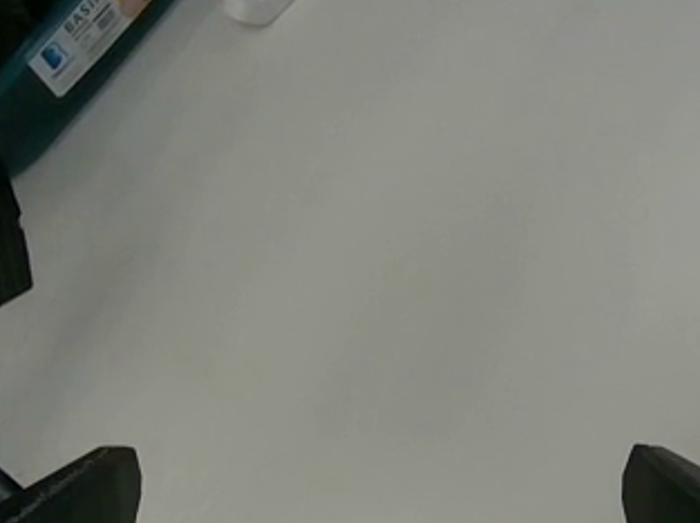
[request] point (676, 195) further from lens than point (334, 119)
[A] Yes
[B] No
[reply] B
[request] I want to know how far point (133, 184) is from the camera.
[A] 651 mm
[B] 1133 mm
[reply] A
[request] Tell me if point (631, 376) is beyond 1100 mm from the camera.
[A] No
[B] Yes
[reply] A
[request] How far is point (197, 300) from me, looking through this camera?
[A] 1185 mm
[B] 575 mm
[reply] B
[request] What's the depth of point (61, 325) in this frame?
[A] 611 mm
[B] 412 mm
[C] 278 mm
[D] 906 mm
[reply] A
